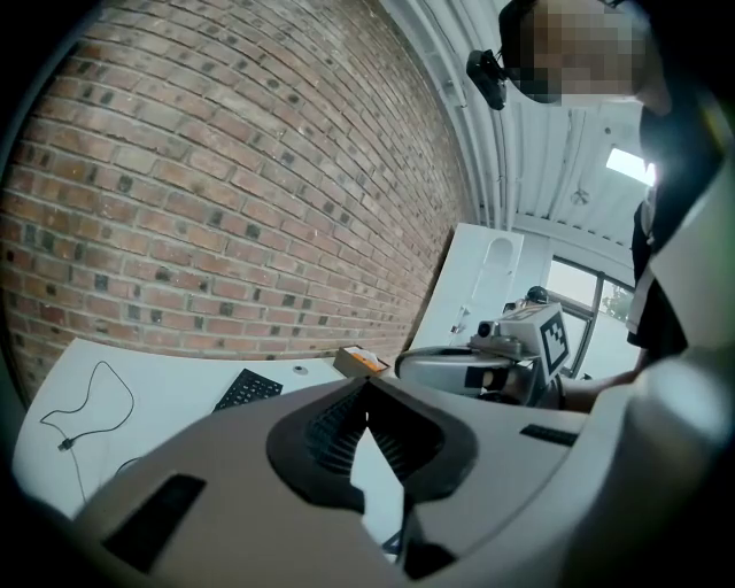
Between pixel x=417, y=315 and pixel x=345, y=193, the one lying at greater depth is pixel x=417, y=315.
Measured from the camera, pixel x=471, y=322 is 170.1 centimetres away.
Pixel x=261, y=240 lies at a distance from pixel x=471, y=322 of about 196.9 centimetres.
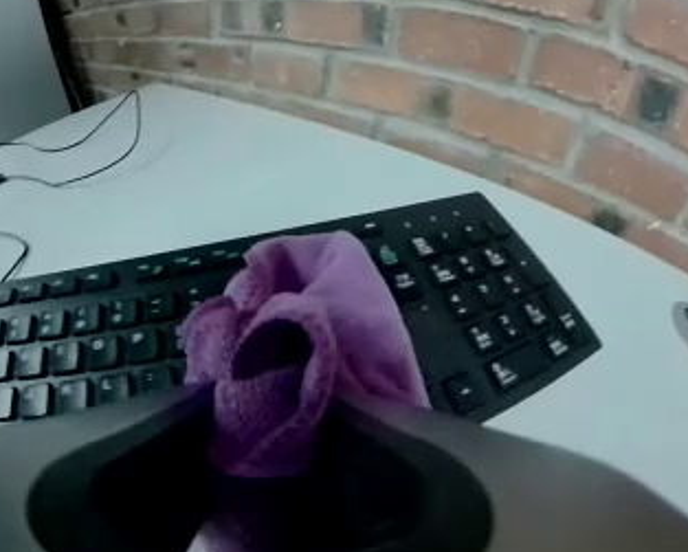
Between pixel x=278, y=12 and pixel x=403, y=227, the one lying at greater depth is pixel x=278, y=12.
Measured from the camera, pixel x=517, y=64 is 23.5 centimetres away.
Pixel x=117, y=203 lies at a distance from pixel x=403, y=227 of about 22.7 centimetres.
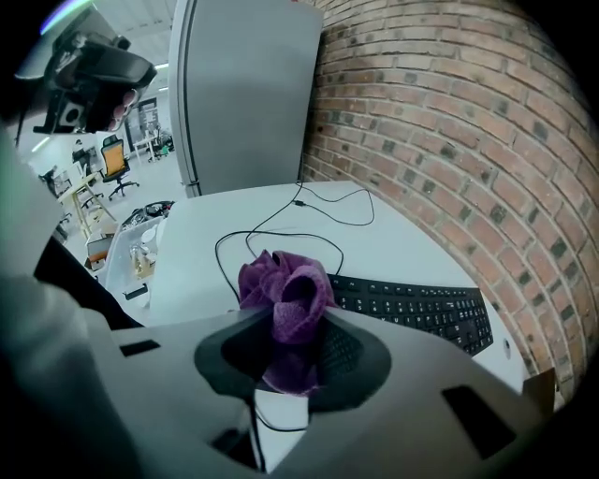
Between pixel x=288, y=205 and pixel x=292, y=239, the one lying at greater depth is pixel x=288, y=205.
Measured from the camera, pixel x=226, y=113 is 39.1 centimetres away.
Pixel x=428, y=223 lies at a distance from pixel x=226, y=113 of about 76.5 centimetres.
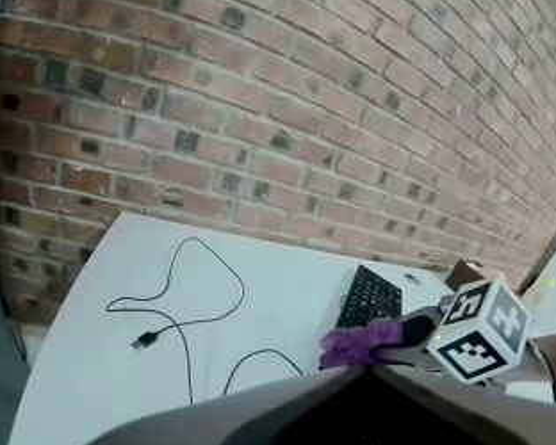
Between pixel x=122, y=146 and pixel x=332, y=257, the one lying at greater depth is pixel x=332, y=257.
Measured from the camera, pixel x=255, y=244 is 61.9 centimetres away.
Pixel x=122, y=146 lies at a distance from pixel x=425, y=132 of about 66.7 centimetres.
